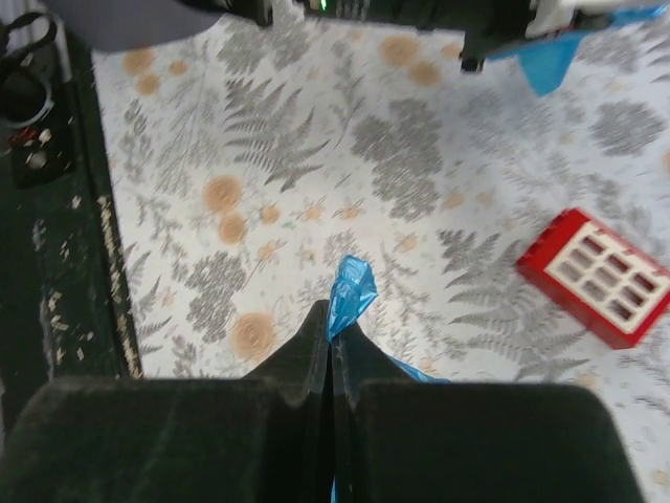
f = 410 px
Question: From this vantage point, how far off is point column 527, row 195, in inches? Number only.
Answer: 15

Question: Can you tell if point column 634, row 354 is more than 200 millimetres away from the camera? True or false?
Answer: True.

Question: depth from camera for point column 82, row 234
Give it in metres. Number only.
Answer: 0.43

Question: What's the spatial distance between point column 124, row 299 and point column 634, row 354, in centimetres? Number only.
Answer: 46

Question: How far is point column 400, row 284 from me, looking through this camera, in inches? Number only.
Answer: 14

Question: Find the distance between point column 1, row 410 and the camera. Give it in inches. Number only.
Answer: 15

